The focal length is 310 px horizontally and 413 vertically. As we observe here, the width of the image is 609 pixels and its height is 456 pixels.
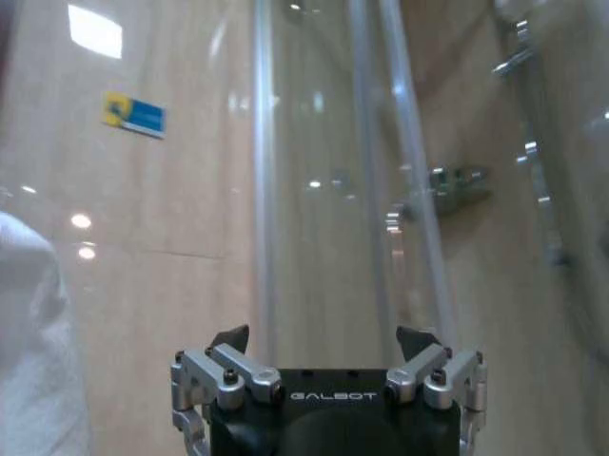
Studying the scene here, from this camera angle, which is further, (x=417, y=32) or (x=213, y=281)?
(x=417, y=32)

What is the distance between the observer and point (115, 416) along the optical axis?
0.551 metres

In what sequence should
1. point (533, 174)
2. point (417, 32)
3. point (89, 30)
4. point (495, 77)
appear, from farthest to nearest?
1. point (417, 32)
2. point (495, 77)
3. point (533, 174)
4. point (89, 30)

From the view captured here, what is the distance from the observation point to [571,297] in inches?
33.48

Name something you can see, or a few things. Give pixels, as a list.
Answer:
- towel [38, 351]

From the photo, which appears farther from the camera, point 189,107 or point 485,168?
point 485,168

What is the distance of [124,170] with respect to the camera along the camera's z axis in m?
0.654

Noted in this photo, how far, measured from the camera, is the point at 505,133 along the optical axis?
1.040 m

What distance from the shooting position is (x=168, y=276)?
651 millimetres

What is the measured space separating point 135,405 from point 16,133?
1.434 ft

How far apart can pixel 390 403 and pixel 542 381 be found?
100.9 centimetres

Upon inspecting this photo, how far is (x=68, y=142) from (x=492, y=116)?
1214 millimetres

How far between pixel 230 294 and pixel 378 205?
1.292 ft

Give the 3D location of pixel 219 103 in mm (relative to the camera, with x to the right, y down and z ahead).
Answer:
(-237, -254, 811)

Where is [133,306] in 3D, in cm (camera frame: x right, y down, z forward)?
(-34.4, 10.8, 60.4)

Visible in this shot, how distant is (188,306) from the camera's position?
25.89 inches

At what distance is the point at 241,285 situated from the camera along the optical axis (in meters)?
0.727

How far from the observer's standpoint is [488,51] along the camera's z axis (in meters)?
1.121
